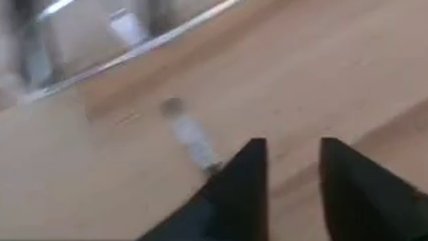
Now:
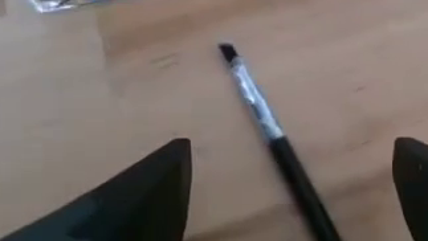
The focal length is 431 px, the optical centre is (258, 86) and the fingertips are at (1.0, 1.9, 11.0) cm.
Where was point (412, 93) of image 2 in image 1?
[321, 106]
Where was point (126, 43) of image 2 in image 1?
[100, 110]
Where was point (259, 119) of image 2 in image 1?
[200, 153]
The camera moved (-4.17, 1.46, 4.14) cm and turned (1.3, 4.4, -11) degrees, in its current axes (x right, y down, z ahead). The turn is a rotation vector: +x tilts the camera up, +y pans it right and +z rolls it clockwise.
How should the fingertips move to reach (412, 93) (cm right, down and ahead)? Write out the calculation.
Match in image 1: (321, 106)
Lens distortion: small
Corrected for the turn = (321, 106) rotated by (-1.3, -4.4, 11) degrees = (282, 124)
Disparity in x = 282 - 412 = -130 px
Pixels from centre = 282 - 258 = 24 px
Depth = (focal length · move right - pixels from centre · move ahead) / disparity = (431 · (-4.17) - 24 · 4.14) / (-130) = (-1797.27 - 99.36) / (-130) = -1896.63 / (-130) = 14.6 cm
Right of the camera = (x - centre x) · depth / focal length = (412 - 258) · 14.6 / 431 = 5.2 cm
Down from the camera = (y - centre y) · depth / focal length = (93 - 86) · 14.6 / 431 = 0.2 cm
Offset = (right, down, depth) - fingertips = (5.2, 0.2, 14.6) - (1.0, 1.9, 11.0) = (4.2, -1.7, 3.6) cm
Between the fingers? no
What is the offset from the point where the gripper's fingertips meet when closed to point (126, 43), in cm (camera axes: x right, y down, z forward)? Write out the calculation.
Match in image 1: (100, 110)
Lens distortion: small
Corrected for the turn = (100, 110) rotated by (-1.3, -4.4, 11) degrees = (59, 86)
Disparity in x = 59 - 126 = -67 px
Pixels from centre = 59 - 258 = -199 px
Depth = (focal length · move right - pixels from centre · move ahead) / disparity = (431 · (-4.17) - (-199) · 4.14) / (-67) = (-1797.27 - (-823.86)) / (-67) = -973.41 / (-67) = 14.5 cm
Right of the camera = (x - centre x) · depth / focal length = (126 - 258) · 14.5 / 431 = -4.4 cm
Down from the camera = (y - centre y) · depth / focal length = (43 - 86) · 14.5 / 431 = -1.4 cm
Offset = (right, down, depth) - fingertips = (-4.4, -1.4, 14.5) - (1.0, 1.9, 11.0) = (-5.4, -3.3, 3.5) cm
Between the fingers? no
